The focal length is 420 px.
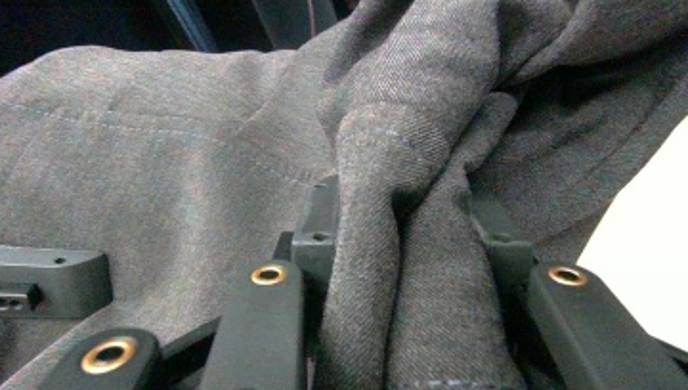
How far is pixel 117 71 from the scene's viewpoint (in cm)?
15.2

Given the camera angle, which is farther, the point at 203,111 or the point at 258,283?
the point at 203,111

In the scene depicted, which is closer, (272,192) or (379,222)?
(379,222)

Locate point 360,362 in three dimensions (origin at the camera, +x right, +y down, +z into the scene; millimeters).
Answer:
(3, 26, 63)

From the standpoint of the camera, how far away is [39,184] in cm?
14.0

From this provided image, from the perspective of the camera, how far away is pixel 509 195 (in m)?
0.101

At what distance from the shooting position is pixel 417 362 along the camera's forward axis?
0.209ft

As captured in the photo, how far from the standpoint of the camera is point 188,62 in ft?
0.526

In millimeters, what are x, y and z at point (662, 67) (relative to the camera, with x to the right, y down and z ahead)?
(74, -29, 94)

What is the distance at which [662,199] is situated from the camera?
0.324 m

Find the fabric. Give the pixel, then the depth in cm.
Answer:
(417, 280), 7.2 cm

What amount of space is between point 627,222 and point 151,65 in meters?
0.345

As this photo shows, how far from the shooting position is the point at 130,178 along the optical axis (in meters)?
0.128

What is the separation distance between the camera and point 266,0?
1479mm

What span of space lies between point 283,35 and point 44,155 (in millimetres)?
1554

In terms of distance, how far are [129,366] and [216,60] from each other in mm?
133

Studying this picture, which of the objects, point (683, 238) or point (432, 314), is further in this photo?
point (683, 238)

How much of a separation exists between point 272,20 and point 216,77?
1.517 meters
